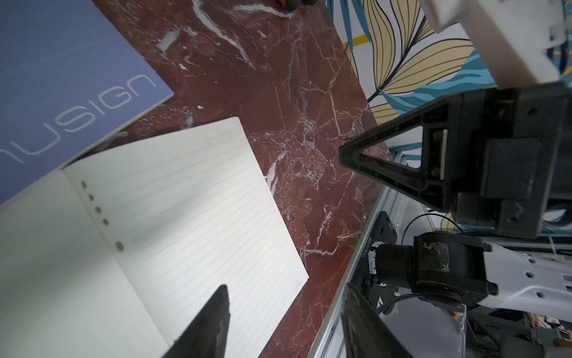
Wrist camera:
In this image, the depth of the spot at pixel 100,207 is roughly 15 cm.
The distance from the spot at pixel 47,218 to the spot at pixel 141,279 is 7 cm.
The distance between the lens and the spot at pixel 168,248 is 17 cm.
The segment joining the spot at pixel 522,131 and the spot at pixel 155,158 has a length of 24 cm.
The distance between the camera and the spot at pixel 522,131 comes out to 9 cm.
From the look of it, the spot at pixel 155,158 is 18 cm from the camera.
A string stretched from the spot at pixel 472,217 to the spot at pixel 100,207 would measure 24 cm.
